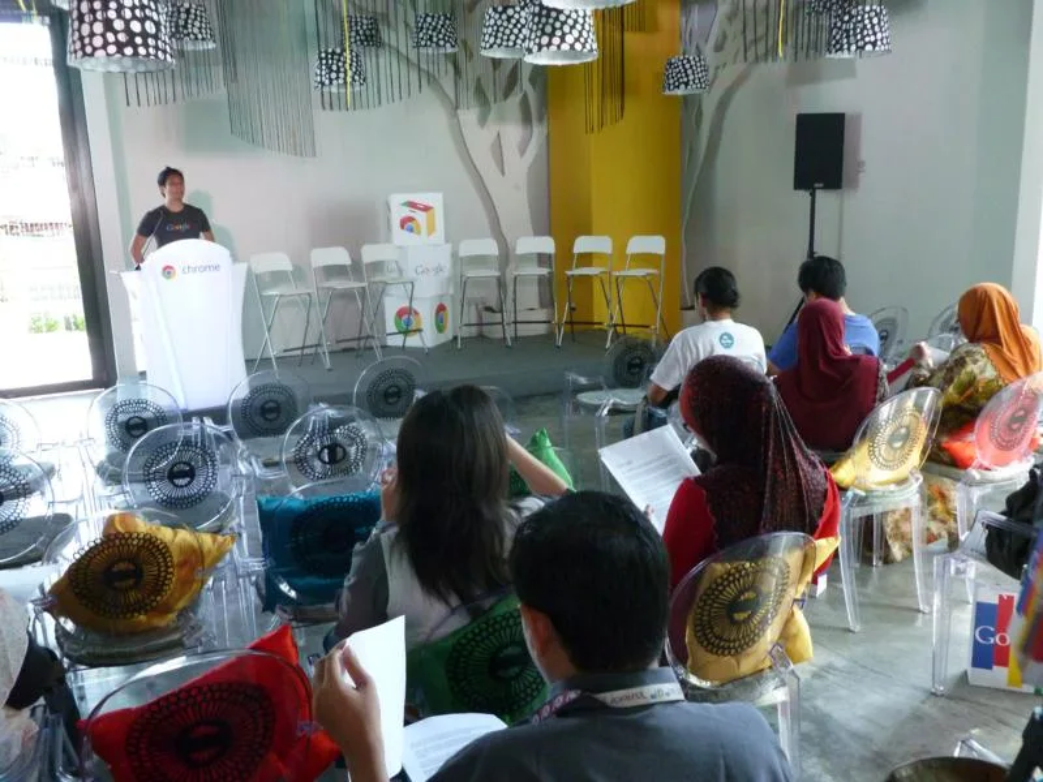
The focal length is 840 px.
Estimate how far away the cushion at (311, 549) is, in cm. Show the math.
Edge pixels: (258, 516), (379, 516)
Actual size ≈ 37.5 cm
Size in the image = 379 − 258 = 121 px
Distance from the camera = focal length × actual size / size in the image = 840 × 37.5 / 121 = 260.3 cm
